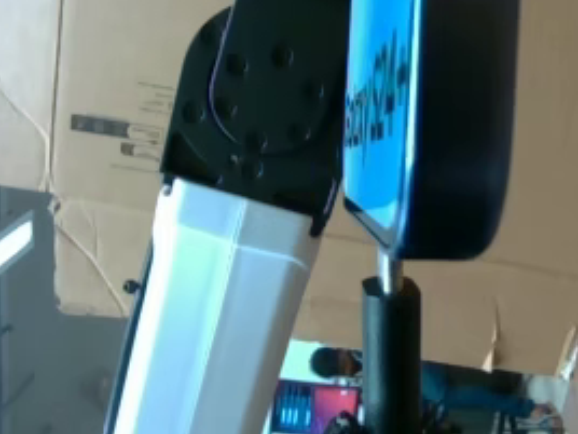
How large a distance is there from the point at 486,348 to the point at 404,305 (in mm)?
824

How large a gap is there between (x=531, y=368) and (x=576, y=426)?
3.48 inches

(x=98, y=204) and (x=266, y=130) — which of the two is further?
(x=98, y=204)

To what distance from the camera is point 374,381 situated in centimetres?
9.0

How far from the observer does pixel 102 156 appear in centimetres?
86.0

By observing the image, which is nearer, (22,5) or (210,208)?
(210,208)

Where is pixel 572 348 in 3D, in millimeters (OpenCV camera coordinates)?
(363, 170, 855)

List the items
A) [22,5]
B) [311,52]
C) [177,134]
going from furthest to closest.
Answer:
[22,5] → [177,134] → [311,52]

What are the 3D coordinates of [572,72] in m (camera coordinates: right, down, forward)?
(0.330, -0.169, 0.771)

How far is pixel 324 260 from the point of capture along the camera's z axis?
838 mm

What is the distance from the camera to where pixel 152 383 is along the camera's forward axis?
269 millimetres

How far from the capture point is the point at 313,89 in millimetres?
216

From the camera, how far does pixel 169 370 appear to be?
26.6 cm

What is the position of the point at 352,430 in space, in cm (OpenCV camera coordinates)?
(0.8, 2.6, 8.5)

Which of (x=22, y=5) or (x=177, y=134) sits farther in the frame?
(x=22, y=5)

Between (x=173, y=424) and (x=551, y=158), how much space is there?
655mm

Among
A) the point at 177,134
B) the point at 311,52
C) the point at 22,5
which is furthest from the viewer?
the point at 22,5

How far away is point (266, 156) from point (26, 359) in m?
4.398

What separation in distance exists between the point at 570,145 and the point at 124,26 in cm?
53.2

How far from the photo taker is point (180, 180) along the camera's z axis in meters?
0.238

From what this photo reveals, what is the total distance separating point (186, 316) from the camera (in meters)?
0.258

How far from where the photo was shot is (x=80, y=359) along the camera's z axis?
4284 millimetres

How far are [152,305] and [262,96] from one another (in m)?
0.091
